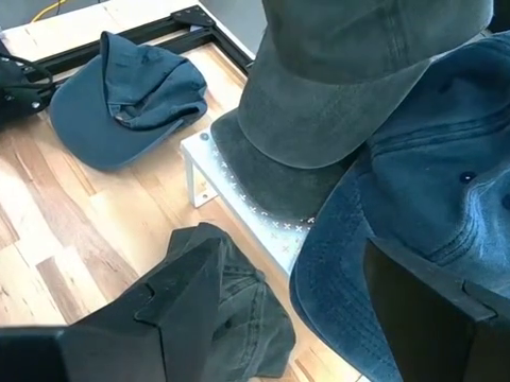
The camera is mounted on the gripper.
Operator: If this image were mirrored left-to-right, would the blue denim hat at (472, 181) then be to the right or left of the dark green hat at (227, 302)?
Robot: Left.
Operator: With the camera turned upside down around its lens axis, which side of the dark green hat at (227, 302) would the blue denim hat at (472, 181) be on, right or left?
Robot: Left.
